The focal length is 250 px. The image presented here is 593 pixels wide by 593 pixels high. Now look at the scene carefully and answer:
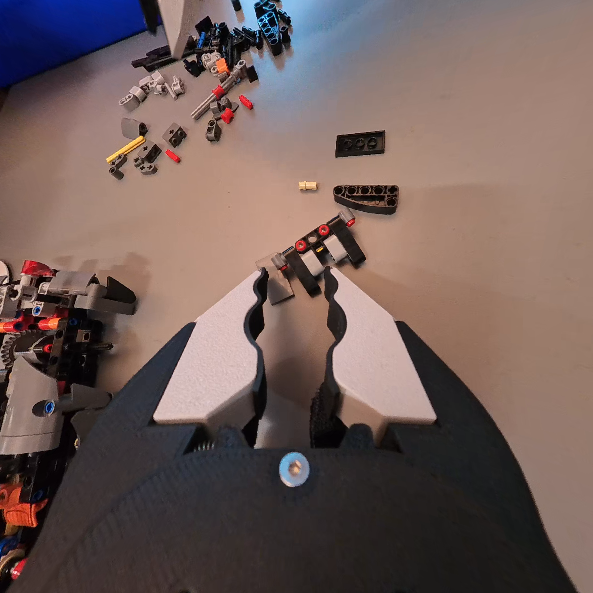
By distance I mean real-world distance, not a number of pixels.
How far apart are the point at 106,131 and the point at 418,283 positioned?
1.018 ft

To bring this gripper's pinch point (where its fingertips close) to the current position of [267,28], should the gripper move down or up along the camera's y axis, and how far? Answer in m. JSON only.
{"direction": "up", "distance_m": 0.210}

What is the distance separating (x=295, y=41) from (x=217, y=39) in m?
0.072

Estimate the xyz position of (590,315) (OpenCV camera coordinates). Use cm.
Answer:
(14.0, 0.9, 11.8)

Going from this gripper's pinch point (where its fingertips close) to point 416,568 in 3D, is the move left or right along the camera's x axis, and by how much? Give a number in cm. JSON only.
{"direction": "right", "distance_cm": 1.8}

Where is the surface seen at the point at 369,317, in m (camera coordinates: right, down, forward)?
(0.028, 0.008, 0.095)

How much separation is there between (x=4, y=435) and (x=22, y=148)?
1.010 feet

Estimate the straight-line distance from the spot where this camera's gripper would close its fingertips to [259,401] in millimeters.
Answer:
91

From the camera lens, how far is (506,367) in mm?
121

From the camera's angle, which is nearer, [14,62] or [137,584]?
[137,584]

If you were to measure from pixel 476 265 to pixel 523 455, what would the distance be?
92 mm

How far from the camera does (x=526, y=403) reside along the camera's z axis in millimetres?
116

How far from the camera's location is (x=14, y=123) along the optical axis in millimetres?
282

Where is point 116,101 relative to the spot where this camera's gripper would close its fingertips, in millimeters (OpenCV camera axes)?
(-180, -179, 96)

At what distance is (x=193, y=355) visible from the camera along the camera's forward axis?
7.9 cm

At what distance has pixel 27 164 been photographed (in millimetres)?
257

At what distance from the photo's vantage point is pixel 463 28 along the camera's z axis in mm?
174

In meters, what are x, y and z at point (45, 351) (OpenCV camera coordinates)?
(-0.161, 0.035, 0.160)

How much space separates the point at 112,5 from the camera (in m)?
0.242

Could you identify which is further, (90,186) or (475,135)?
(90,186)

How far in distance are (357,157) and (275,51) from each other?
129 millimetres

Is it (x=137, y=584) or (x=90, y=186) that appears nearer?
(x=137, y=584)

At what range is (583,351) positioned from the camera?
4.55 inches

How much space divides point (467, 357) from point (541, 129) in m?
0.141

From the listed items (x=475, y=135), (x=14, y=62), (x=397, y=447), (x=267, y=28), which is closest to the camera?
(x=397, y=447)

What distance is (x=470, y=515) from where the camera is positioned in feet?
0.142

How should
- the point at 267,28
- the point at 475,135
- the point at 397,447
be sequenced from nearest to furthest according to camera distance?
the point at 397,447 → the point at 475,135 → the point at 267,28
